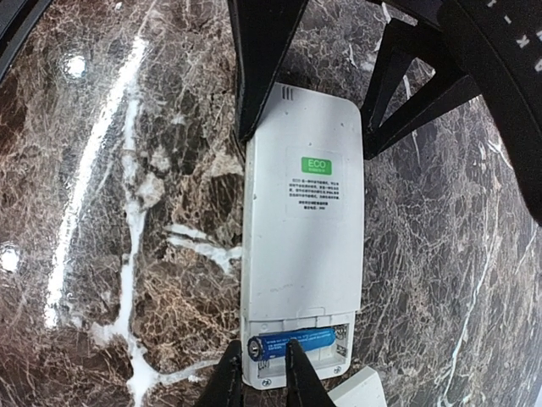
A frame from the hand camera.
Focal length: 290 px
Can you tell me the distance from the gripper's fingers to the blue battery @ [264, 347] in cm? Return JSON.
Answer:
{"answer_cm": 1}
